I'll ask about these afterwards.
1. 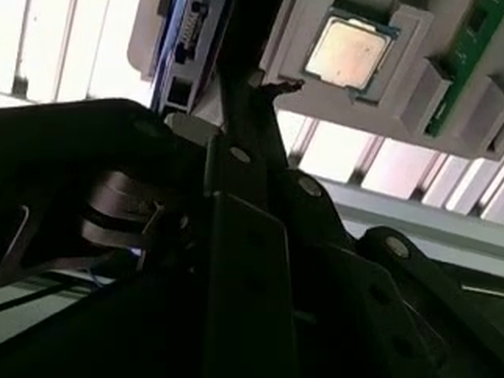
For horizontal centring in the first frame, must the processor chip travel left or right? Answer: left
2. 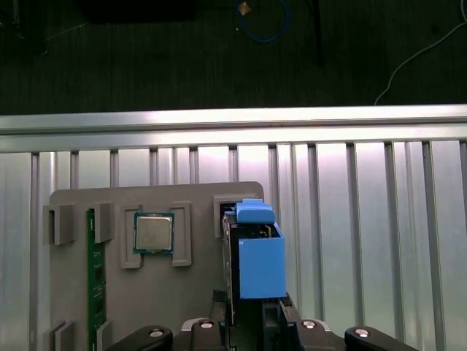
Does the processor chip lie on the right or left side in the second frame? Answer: left
